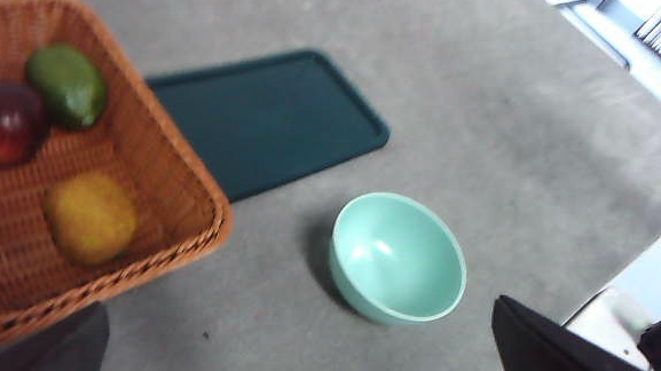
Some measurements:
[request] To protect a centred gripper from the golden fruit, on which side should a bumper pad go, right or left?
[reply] Left
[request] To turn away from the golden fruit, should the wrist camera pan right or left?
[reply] Right
